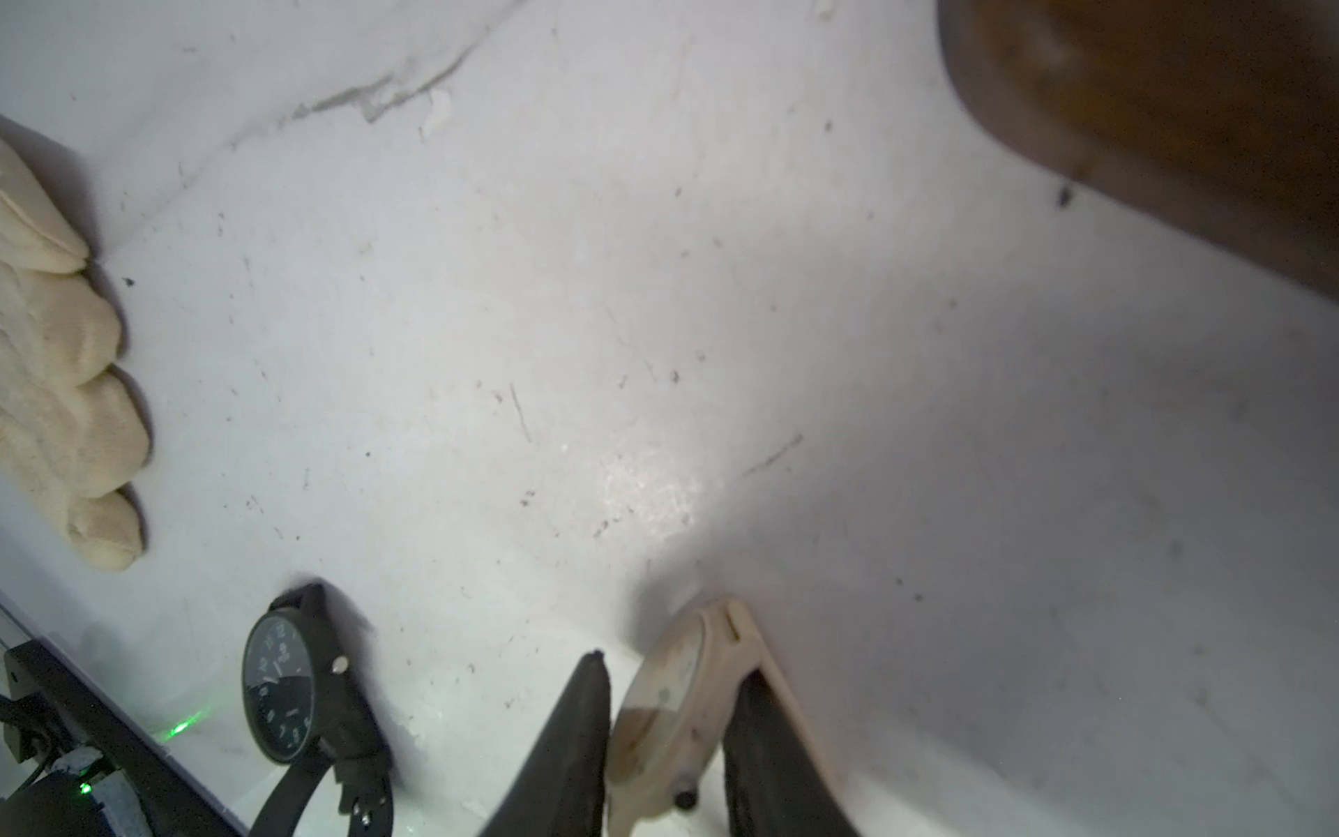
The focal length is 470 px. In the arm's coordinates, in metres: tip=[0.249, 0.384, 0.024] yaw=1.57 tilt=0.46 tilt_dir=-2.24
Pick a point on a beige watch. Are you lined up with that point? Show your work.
Beige watch: at (708, 652)
Going straight down, the gripper lands at: (664, 676)
Offset right in the image ≈ 0.012 m
Offset up in the image ≈ 0.015 m
Image right, in the arm's axes = (cos(yaw), sin(yaw)) = (cos(1.57), sin(1.57)) = (0.001, 1.000)
Image up, in the arm's axes = (-sin(yaw), cos(yaw)) = (-1.000, 0.001)
Move = offset right × image right + offset up × image up = 0.012 × (0.001, 1.000) + 0.015 × (-1.000, 0.001) = (-0.015, 0.012) m
New position = tip + move = (0.249, 0.384) + (-0.015, 0.012) = (0.234, 0.396) m
Length of the move = √((-0.015)² + 0.012²) = 0.019 m
Lined up (within 0.02 m)? 0.019 < 0.02, so yes
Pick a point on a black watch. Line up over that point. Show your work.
Black watch: at (309, 716)
Going straight down, the gripper lands at: (664, 676)
Offset right in the image ≈ -0.105 m
Offset up in the image ≈ -0.038 m
Image right, in the arm's axes = (cos(yaw), sin(yaw)) = (cos(1.57), sin(1.57)) = (0.001, 1.000)
Image up, in the arm's axes = (-sin(yaw), cos(yaw)) = (-1.000, 0.001)
Move = offset right × image right + offset up × image up = -0.105 × (0.001, 1.000) + (-0.038) × (-1.000, 0.001) = (0.038, -0.105) m
New position = tip + move = (0.249, 0.384) + (0.038, -0.105) = (0.287, 0.279) m
Length of the move = √(0.038² + (-0.105)²) = 0.112 m
Lined up to begin with (within 0.02 m)? 0.112 ≥ 0.02, so no
